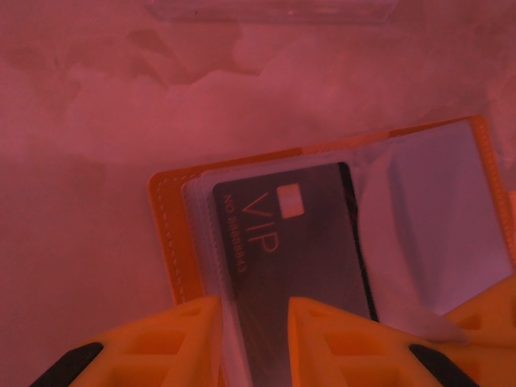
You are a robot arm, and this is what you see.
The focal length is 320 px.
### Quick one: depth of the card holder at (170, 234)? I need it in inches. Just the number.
4.1

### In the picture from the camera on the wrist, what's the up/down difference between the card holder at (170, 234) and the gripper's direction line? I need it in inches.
0.6 up

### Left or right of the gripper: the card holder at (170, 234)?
left

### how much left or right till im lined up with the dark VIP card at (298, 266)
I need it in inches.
0.6 right

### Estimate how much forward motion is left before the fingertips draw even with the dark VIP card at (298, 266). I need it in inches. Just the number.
0.7

